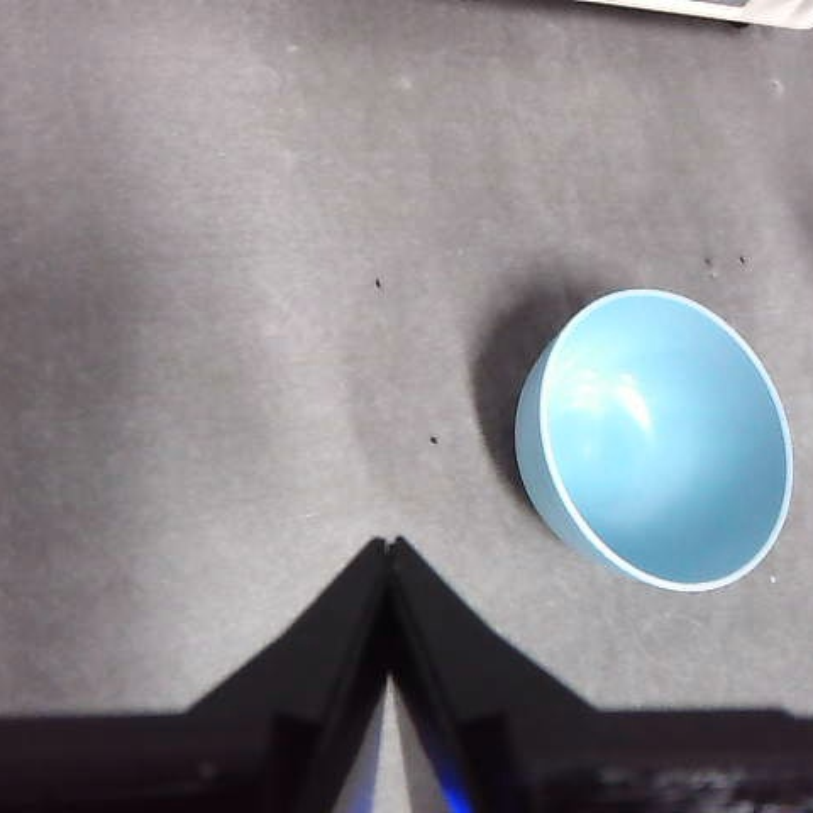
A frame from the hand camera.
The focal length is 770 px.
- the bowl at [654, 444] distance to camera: 0.355 meters.
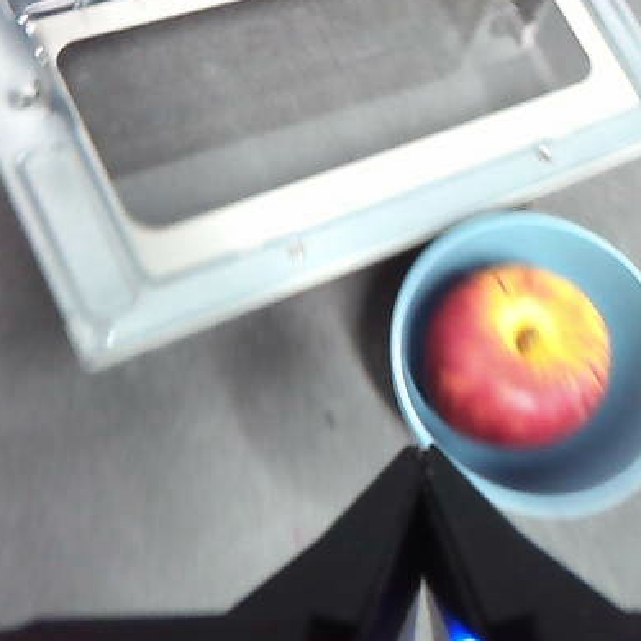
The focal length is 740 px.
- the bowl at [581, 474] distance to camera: 0.290 meters.
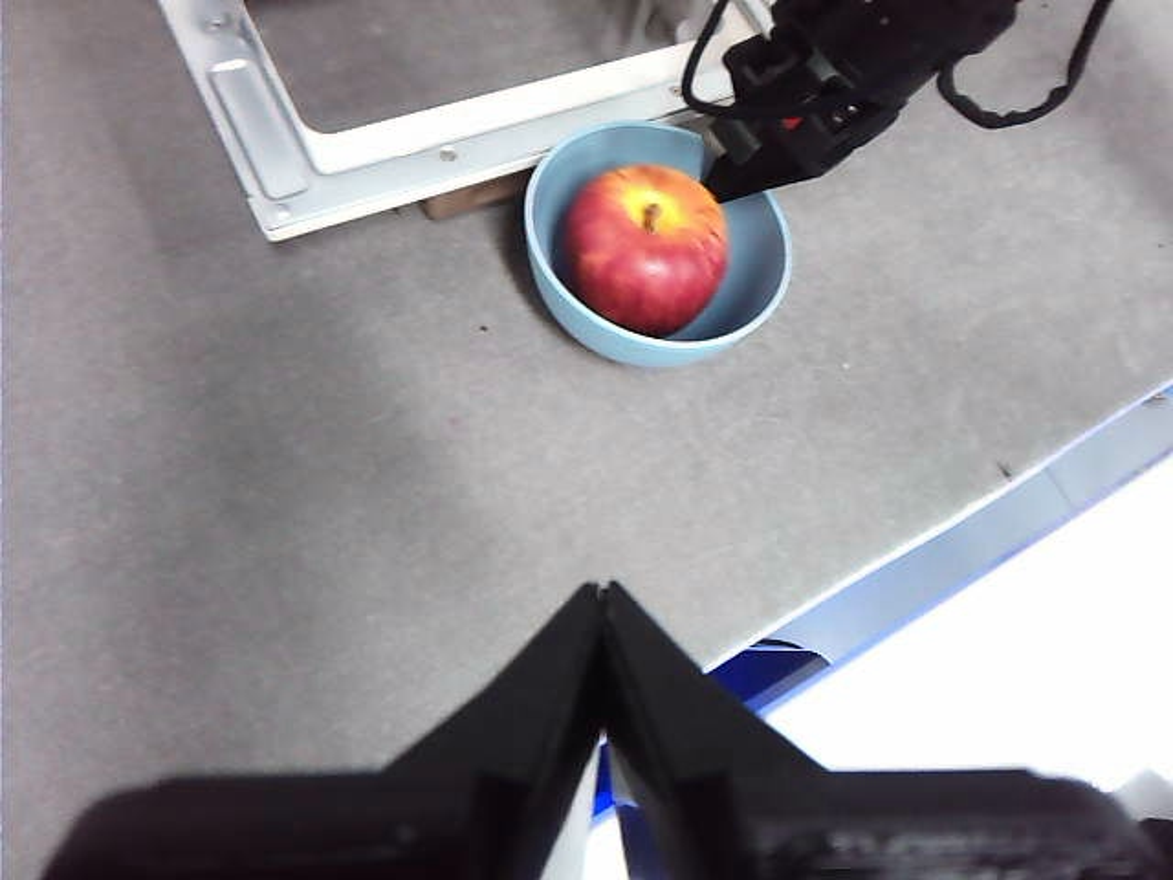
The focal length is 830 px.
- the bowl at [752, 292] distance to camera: 0.375 meters.
